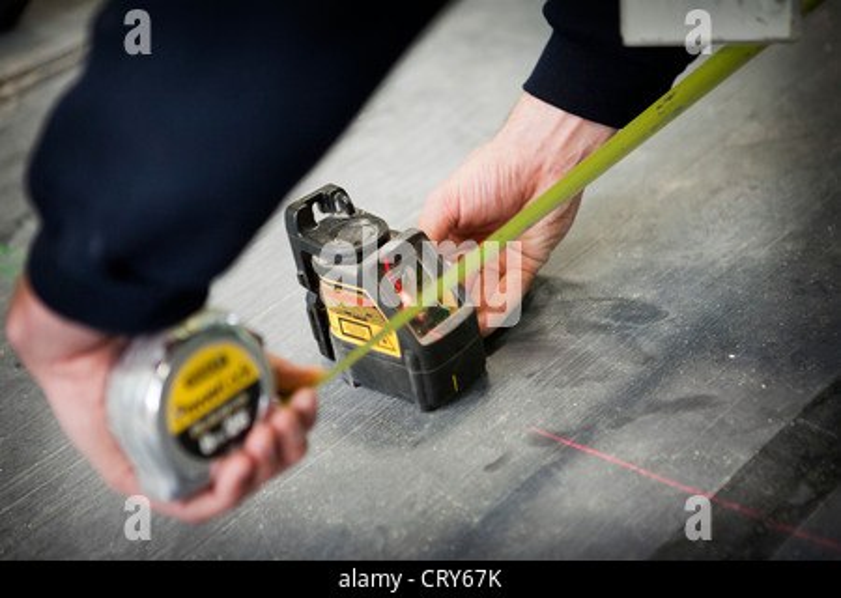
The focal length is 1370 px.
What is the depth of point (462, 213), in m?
0.90
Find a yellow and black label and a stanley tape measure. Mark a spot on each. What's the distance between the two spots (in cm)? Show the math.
Yellow and black label: at (213, 398), depth ≈ 63.2 cm
Stanley tape measure: at (187, 400), depth ≈ 62.0 cm
Difference in the image plane ≈ 1.0 cm
Depth difference = 63.2 - 62.0 = 1.2 cm
Distance = √(difference in the image plane² + depth difference²) = √(1.0² + 1.2²) = 1.6 cm
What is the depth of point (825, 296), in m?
0.86
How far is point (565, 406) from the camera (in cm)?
81.1
